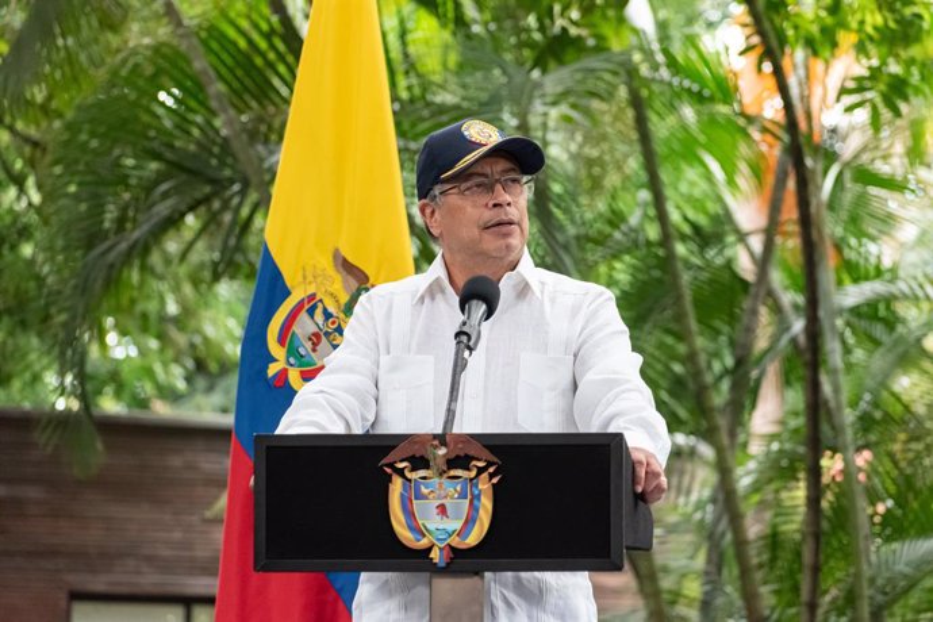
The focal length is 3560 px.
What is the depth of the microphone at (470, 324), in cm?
650.0
